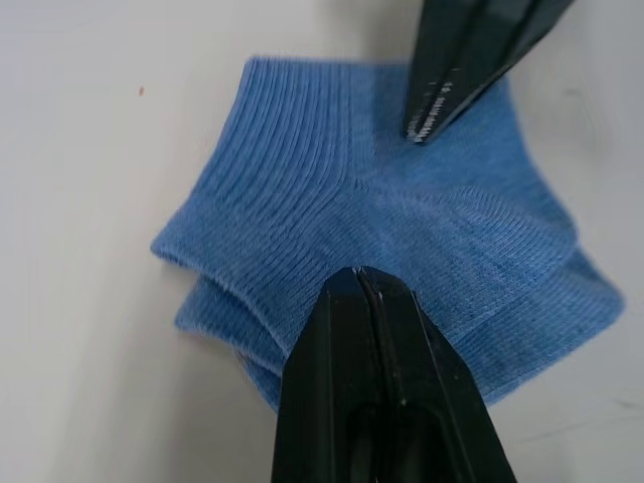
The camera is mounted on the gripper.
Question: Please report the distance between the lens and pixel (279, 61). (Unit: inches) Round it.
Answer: 5 in, roughly.

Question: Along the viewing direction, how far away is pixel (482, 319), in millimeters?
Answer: 92 mm from the camera.

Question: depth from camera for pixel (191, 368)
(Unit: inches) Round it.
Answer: Approximately 4 in.

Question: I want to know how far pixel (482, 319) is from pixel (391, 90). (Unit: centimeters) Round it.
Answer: Approximately 7 cm.

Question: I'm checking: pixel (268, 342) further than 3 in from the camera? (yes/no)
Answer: yes

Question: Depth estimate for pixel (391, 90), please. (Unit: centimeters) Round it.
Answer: The camera is 12 cm from pixel (391, 90).

